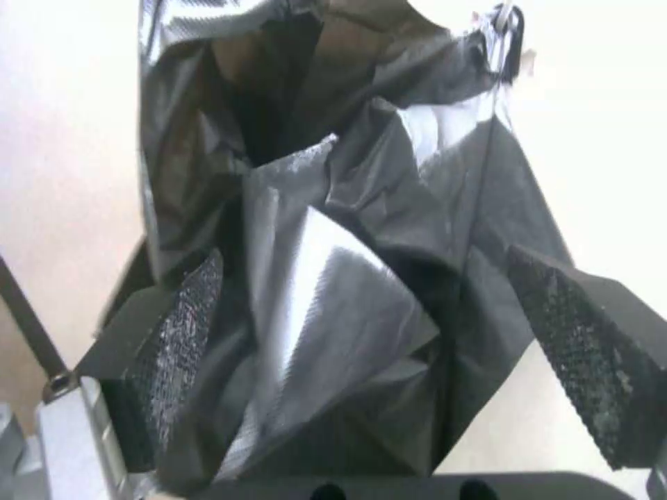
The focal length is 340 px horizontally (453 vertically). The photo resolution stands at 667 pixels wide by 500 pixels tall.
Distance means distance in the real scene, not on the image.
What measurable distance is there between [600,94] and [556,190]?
0.064 metres

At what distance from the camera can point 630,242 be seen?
0.267m

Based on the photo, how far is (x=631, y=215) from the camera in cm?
26.7

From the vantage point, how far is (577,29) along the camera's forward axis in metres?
0.273

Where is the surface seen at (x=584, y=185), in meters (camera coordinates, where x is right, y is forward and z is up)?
(0.208, 0.278, 0.040)

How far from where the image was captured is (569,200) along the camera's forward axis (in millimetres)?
282

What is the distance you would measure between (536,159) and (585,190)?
0.042 metres

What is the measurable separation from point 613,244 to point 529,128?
0.096 meters

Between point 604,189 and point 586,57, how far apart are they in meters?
0.082

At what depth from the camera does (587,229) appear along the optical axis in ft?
0.910

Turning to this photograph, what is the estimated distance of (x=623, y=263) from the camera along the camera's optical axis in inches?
10.59

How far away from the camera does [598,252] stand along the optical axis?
10.79 inches

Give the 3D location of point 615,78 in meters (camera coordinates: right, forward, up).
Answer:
(0.224, 0.267, 0.103)

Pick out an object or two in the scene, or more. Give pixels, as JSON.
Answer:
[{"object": "trash bag", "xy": [334, 277]}]

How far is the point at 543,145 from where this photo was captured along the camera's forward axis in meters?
0.287
